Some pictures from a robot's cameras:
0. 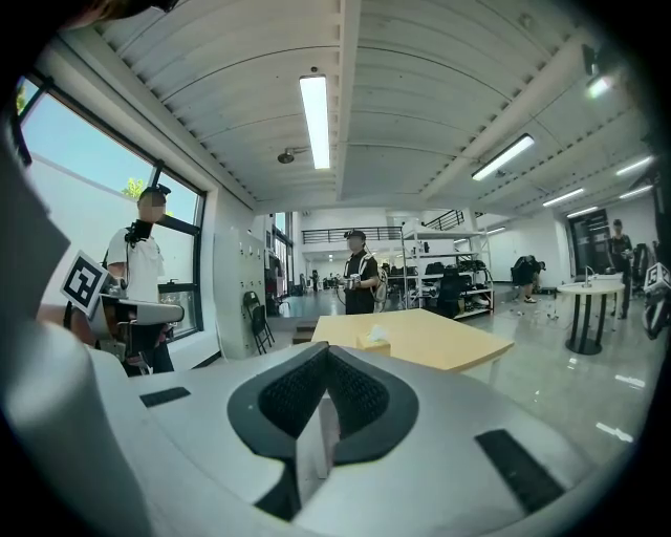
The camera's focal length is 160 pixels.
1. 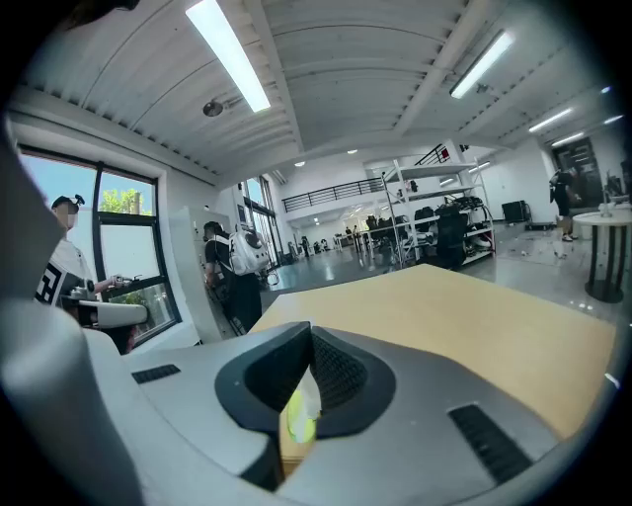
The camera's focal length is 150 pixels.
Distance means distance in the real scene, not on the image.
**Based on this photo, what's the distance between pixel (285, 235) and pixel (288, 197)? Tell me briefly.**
That's roughly 1.20 metres.

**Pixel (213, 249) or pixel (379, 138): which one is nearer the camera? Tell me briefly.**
Pixel (213, 249) is nearer the lens.

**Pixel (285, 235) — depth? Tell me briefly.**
It's roughly 4.36 metres from the lens.

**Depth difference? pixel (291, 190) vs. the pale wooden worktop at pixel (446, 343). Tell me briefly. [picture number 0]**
Something like 2.15 metres.

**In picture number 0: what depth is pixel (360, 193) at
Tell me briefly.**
That's 3.04 metres.

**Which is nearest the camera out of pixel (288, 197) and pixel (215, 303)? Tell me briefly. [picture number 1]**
That's pixel (215, 303).

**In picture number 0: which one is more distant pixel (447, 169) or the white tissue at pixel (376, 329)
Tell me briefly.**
Pixel (447, 169) is more distant.

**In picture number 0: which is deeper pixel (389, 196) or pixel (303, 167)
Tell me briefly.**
pixel (389, 196)

